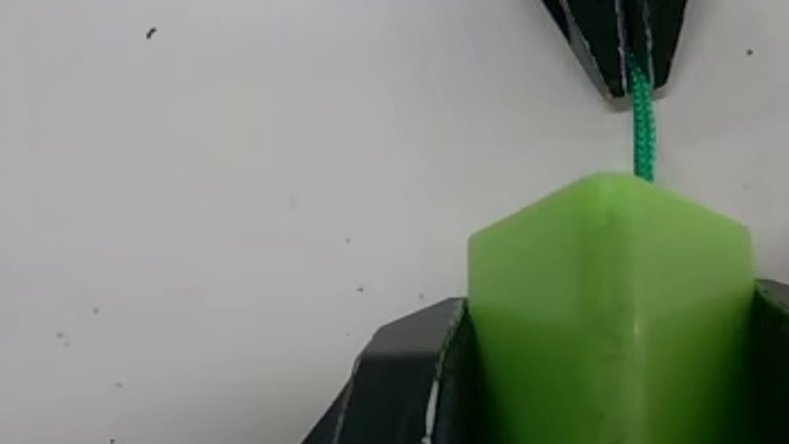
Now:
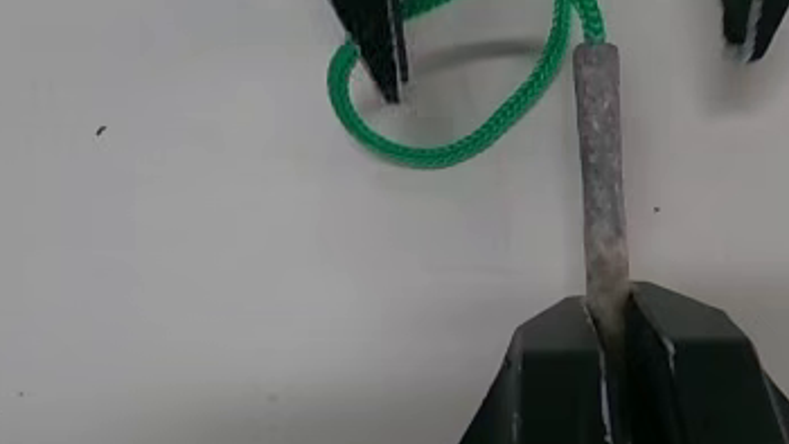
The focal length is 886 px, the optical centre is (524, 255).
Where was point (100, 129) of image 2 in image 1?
[149, 30]
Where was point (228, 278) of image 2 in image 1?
[300, 167]
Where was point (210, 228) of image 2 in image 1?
[276, 118]
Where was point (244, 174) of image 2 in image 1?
[306, 58]
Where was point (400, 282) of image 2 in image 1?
[484, 151]
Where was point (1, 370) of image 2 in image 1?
[70, 288]
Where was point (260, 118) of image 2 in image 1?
out of view
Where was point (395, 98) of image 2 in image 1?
moved
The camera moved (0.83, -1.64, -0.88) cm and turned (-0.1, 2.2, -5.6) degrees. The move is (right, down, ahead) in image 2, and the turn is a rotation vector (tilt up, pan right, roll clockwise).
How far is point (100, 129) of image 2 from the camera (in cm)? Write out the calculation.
Match in image 1: (149, 30)
Lens distortion: small
With the camera's turn undone = (149, 30) rotated by (0.1, -2.2, 5.6) degrees = (133, -13)
Shift in y = -13 − 129 = -142 px
Pixels from centre = -13 − 255 = -268 px
Depth = (focal length × move down − pixels from centre × move ahead) / shift = (886 × (-1.64) − (-268) × (-0.88)) / (-142) = (-1453.04 − 235.84) / (-142) = -1688.88 / (-142) = 11.9 cm
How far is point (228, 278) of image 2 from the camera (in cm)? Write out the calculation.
Match in image 1: (300, 167)
Lens distortion: small
With the camera's turn undone = (300, 167) rotated by (0.1, -2.2, 5.6) degrees = (273, 141)
Shift in y = 141 − 278 = -137 px
Pixels from centre = 141 − 255 = -114 px
Depth = (focal length × move down − pixels from centre × move ahead) / shift = (886 × (-1.64) − (-114) × (-0.88)) / (-137) = (-1453.04 − 100.32) / (-137) = -1553.36 / (-137) = 11.3 cm
